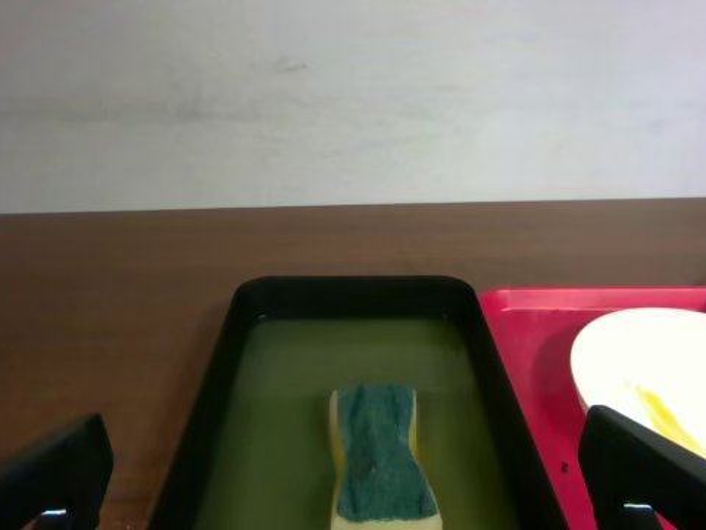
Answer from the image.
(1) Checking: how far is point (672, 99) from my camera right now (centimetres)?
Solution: I'd say 57.9 cm.
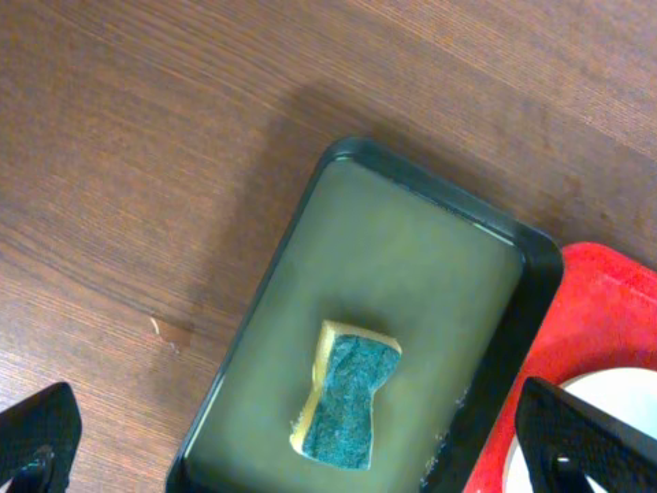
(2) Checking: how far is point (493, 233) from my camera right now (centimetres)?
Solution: I'd say 34.3 cm.
